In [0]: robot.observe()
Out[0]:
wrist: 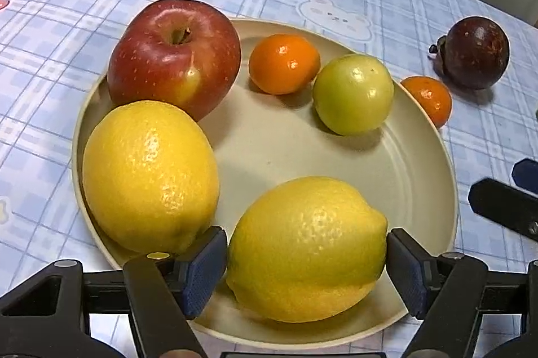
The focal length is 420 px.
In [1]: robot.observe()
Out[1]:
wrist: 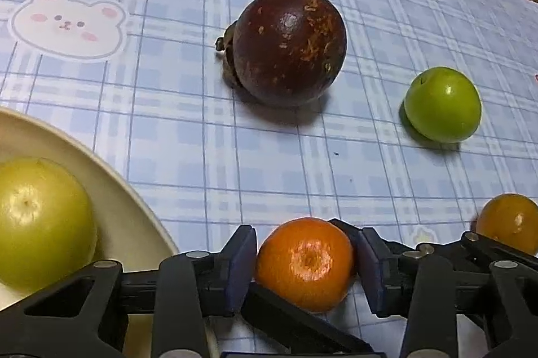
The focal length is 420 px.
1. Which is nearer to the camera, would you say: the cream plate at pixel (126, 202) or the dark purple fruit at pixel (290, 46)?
cream plate
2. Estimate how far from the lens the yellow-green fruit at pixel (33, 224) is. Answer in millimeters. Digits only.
101
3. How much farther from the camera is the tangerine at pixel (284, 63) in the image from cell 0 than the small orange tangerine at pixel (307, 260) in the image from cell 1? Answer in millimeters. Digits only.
94
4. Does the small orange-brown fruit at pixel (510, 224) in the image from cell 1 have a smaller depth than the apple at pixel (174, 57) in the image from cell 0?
no
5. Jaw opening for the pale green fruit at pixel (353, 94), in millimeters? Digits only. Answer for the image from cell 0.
47
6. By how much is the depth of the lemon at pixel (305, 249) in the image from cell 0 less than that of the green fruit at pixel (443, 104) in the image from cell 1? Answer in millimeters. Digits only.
101
